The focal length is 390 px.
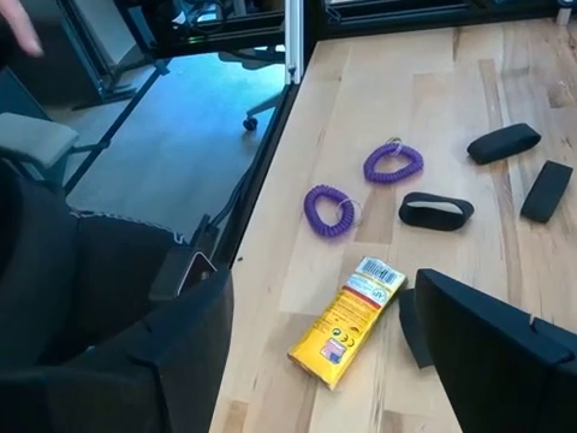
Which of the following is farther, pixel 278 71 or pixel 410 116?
pixel 278 71

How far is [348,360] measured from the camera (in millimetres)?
253

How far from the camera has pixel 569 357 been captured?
2.34 inches

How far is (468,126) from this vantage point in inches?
15.12

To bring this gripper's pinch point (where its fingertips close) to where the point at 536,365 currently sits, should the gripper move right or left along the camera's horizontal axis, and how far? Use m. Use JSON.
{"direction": "right", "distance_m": 0.027}

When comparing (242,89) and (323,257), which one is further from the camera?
(242,89)

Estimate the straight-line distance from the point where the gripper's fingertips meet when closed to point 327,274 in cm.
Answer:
20.8

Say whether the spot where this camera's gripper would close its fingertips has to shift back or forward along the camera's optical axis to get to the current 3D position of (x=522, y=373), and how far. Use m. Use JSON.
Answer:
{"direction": "back", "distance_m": 0.045}

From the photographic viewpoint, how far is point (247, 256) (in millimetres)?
345

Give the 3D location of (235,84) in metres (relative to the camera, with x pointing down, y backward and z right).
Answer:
(-0.722, -2.145, -0.293)

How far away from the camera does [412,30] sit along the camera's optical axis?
1.720 ft

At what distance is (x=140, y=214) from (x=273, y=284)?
57.11 inches

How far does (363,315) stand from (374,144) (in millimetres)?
196

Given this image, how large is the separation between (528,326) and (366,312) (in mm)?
204

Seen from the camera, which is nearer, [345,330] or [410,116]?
[345,330]

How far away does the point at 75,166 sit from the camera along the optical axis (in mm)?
2011

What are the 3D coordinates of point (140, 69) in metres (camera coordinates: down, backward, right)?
(-0.977, -2.594, -0.985)

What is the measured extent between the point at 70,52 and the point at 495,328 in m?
2.684

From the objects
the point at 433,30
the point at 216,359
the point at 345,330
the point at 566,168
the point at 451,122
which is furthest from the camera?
the point at 433,30

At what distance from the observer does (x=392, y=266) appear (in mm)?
306

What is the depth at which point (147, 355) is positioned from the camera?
6.1 centimetres

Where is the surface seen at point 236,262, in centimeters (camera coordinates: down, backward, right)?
(4.1, -34.5, -4.6)

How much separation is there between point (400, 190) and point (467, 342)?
0.285m

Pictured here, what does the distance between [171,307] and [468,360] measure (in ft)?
0.204

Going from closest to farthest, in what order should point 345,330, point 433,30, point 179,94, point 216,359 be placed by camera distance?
1. point 216,359
2. point 345,330
3. point 433,30
4. point 179,94

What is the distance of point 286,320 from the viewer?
0.977 feet

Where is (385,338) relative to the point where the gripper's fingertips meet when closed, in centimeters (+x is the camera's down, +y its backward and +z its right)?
(6.7, -16.2, 5.5)
